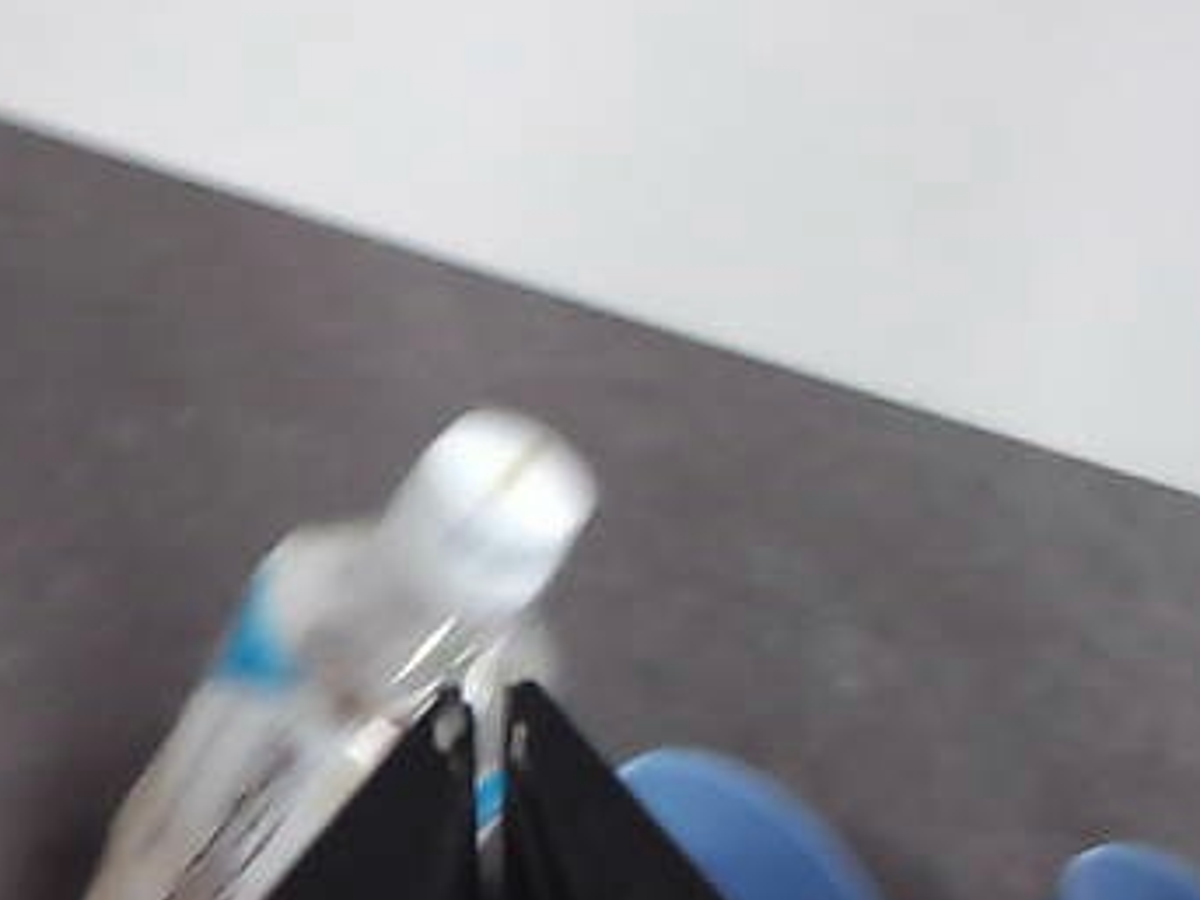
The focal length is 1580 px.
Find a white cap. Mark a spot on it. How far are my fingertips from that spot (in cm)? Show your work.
Where the fingertips would meet: at (505, 735), depth ≈ 12.3 cm
White cap: at (484, 516), depth ≈ 26.7 cm
Forward = object depth - fingertip depth = 26.7 - 12.3 = 14.4 cm
Right of the fingertips ≈ -0.2 cm
Down from the fingertips ≈ -0.2 cm
Total distance = sqrt(forward^2 + right^2 + down^2) = sqrt(14.4^2 + (-0.2)^2 + (-0.2)^2) = 14.4 cm
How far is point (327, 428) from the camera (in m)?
0.665
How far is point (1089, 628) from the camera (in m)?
0.863
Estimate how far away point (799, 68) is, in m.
0.833
